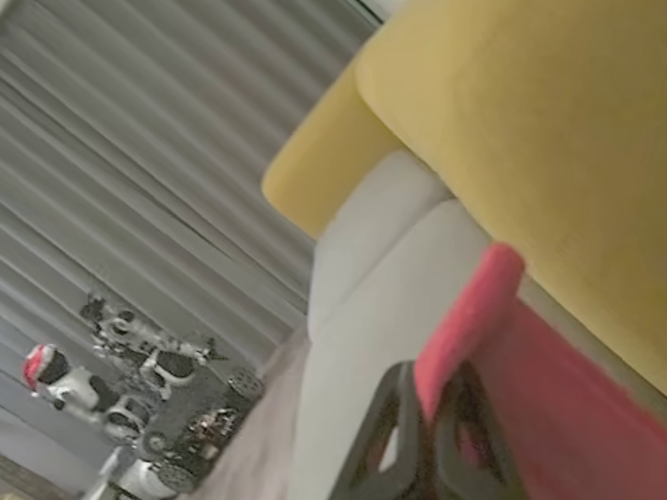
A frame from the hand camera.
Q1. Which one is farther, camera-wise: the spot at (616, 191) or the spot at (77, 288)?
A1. The spot at (77, 288).

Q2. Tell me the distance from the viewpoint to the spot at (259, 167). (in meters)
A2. About 3.73 m.

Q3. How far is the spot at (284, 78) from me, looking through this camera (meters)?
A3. About 3.62 m.

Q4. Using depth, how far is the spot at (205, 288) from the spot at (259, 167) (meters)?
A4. About 0.73 m.

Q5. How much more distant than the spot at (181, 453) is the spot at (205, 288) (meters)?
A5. About 0.53 m.

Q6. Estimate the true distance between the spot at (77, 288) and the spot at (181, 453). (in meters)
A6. About 1.14 m.

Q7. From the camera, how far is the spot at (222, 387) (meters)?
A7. About 3.49 m.

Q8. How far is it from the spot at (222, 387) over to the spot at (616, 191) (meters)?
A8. About 3.23 m.

